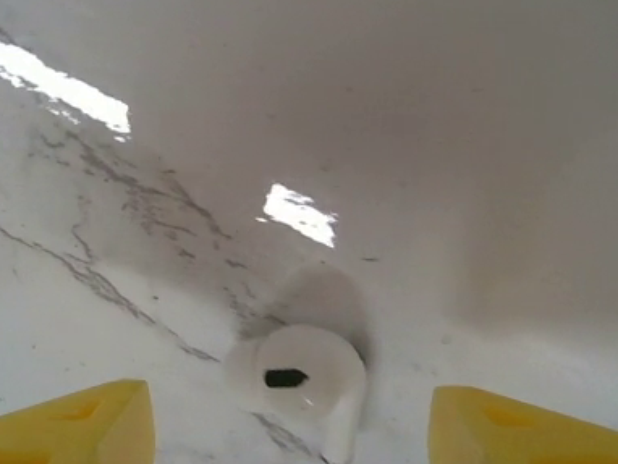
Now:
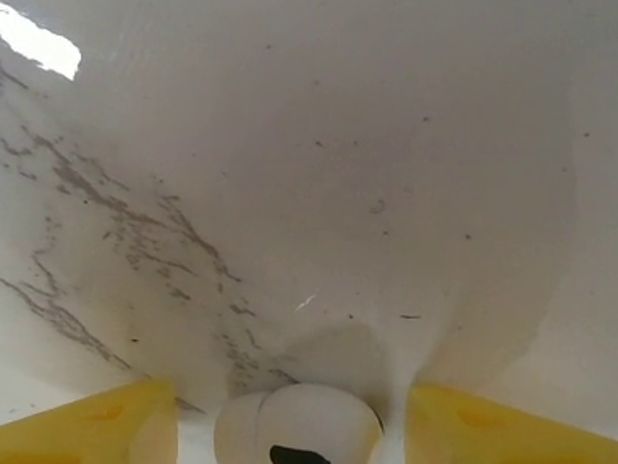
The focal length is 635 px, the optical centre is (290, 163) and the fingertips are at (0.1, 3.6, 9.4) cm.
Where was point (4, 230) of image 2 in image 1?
[48, 209]
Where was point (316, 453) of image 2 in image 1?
[306, 387]
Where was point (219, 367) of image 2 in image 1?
[223, 317]
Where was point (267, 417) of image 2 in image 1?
[263, 359]
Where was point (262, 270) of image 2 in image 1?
[249, 229]
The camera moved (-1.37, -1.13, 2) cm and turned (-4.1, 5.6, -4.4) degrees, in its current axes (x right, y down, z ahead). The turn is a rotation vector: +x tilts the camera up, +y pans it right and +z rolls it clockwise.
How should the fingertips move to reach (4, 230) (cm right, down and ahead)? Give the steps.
Same point in image 1: (48, 209)
Lens distortion: small
Corrected for the turn = (48, 209) rotated by (4.1, -5.6, 4.4) degrees = (-27, 143)
Shift in y = 143 − 230 = -87 px
Pixels from centre = 143 − 163 = -20 px
Depth = (focal length × move down − pixels from centre × move ahead) / shift = (635 × (-1.13) − (-20) × 2) / (-87) = (-717.55 − (-40)) / (-87) = -677.55 / (-87) = 7.8 cm
Right of the camera = (x − centre x) × depth / focal length = (4 − 290) × 7.8 / 635 = -3.5 cm
Down from the camera = (y − centre y) × depth / focal length = (230 − 163) × 7.8 / 635 = 0.8 cm
Offset = (right, down, depth) − fingertips = (-3.5, 0.8, 7.8) − (0.1, 3.6, 9.4) = (-3.6, -2.8, -1.6) cm
Is that point where the fingertips would close? no
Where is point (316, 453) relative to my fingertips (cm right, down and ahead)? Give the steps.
Same point in image 1: (306, 387)
Lens distortion: small
Corrected for the turn = (306, 387) rotated by (4.1, -5.6, 4.4) degrees = (229, 336)
Shift in y = 336 − 453 = -117 px
Pixels from centre = 336 − 163 = 173 px
Depth = (focal length × move down − pixels from centre × move ahead) / shift = (635 × (-1.13) − 173 × 2) / (-117) = (-717.55 − 346) / (-117) = -1063.55 / (-117) = 9.1 cm
Right of the camera = (x − centre x) × depth / focal length = (316 − 290) × 9.1 / 635 = 0.4 cm
Down from the camera = (y − centre y) × depth / focal length = (453 − 163) × 9.1 / 635 = 4.2 cm
Offset = (right, down, depth) − fingertips = (0.4, 4.2, 9.1) − (0.1, 3.6, 9.4) = (0.3, 0.6, -0.3) cm
Is that point where the fingertips would close? yes
